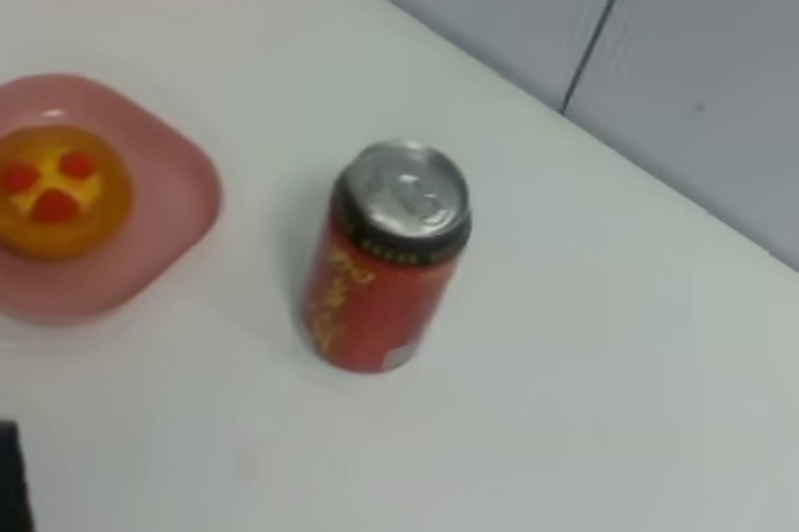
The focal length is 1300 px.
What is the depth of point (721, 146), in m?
0.742
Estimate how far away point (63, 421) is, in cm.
57.7
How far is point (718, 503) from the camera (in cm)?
65.3
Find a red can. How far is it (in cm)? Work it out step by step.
Pixel: (385, 257)
Endpoints: (321, 239), (451, 275)
Apparent size = sqrt((451 - 321)^2 + (275 - 239)^2) = 135 px
True size: about 6.0 cm
Distance from the camera = focal length * true size / apparent size = 1300 * 6.0 / 135 = 57.8 cm
